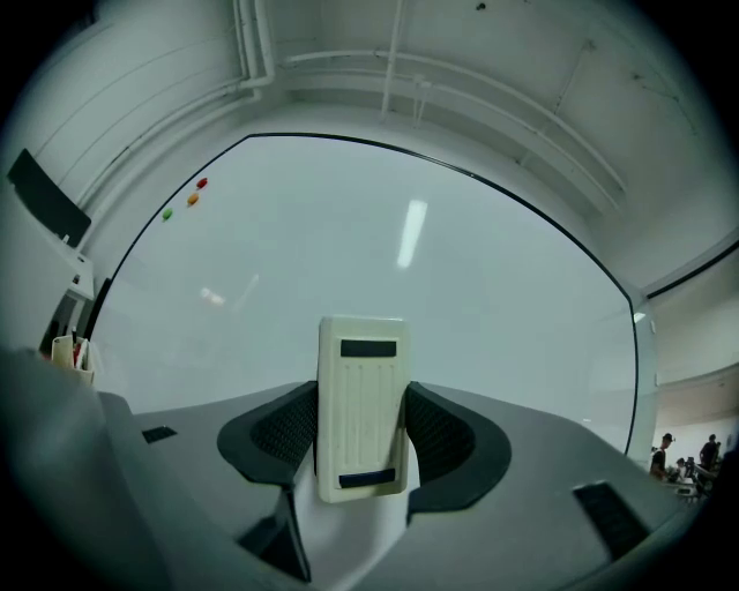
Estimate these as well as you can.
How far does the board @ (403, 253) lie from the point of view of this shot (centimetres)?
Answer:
Maybe 18.7 centimetres.
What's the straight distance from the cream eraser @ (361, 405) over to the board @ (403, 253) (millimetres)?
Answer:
Roughly 154 millimetres.
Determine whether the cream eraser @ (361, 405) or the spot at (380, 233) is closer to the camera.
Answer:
The cream eraser @ (361, 405) is the nearer one.
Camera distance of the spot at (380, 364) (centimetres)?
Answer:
9.2 centimetres, roughly.
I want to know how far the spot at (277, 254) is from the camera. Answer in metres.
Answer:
0.185 metres.
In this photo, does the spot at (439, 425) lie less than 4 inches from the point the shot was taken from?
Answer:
Yes
